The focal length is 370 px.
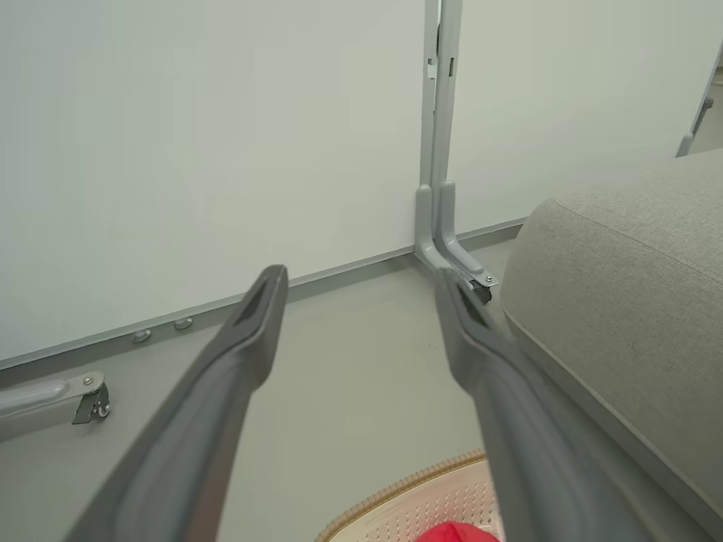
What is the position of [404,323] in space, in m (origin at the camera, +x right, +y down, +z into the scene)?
(0.095, 0.113, 0.816)

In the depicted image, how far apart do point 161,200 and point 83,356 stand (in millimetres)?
413

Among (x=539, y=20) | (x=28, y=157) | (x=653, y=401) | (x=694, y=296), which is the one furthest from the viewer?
(x=539, y=20)

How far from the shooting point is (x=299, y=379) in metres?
0.704

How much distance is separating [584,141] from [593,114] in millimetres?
74

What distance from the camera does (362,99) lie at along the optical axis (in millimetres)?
695

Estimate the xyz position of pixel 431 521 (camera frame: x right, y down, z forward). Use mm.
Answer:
(82, 295, 439)

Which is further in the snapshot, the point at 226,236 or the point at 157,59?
the point at 226,236

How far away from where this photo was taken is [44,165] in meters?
0.530

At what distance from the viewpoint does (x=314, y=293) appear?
911 mm

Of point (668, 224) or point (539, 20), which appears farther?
point (539, 20)

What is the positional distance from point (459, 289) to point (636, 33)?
3.906ft

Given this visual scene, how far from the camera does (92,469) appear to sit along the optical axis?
0.568 metres

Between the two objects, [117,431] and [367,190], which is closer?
[117,431]

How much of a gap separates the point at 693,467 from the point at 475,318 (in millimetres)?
518

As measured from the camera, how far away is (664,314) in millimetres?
414

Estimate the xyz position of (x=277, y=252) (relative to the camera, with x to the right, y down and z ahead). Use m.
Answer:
(-0.180, -0.041, 0.783)

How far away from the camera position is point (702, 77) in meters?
1.076

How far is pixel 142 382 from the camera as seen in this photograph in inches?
27.71

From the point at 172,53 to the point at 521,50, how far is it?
0.699 metres

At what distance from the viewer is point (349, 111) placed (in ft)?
2.287

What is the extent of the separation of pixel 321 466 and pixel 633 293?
0.491 metres

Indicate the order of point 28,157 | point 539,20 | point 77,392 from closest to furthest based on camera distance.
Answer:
1. point 28,157
2. point 77,392
3. point 539,20
